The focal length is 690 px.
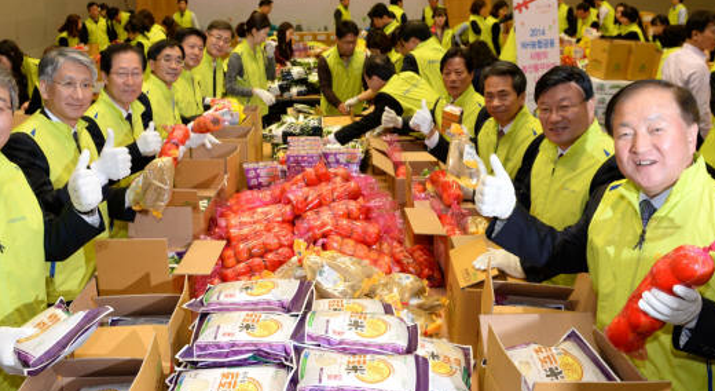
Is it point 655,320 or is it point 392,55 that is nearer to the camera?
point 655,320

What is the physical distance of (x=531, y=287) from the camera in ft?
7.88

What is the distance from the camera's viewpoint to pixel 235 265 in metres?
3.12

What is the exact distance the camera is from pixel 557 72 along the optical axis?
2813mm

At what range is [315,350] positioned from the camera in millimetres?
1803

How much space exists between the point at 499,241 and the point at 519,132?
57.2 inches

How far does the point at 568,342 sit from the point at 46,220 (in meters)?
1.68

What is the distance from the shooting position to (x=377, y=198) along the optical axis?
12.8 ft

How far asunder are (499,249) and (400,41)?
4.28 meters

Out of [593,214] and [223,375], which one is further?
[593,214]

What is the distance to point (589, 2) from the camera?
14055mm

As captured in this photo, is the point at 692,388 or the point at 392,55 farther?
the point at 392,55

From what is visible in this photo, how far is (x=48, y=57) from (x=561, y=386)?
243cm

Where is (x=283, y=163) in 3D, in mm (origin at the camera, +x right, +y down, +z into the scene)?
(-486, -213, 4559)

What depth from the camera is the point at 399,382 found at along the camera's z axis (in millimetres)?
1650

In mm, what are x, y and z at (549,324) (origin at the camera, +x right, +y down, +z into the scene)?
(555, 374, 2032)

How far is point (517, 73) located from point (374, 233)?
109cm

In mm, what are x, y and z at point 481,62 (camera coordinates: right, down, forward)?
(988, -1056, 5599)

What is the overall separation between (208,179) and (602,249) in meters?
2.35

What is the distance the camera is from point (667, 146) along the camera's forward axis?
185 centimetres

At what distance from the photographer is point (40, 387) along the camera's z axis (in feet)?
5.64

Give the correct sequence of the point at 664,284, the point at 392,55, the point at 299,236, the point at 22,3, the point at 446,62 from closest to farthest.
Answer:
the point at 664,284 < the point at 299,236 < the point at 446,62 < the point at 392,55 < the point at 22,3

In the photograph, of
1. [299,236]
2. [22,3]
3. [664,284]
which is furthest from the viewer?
[22,3]
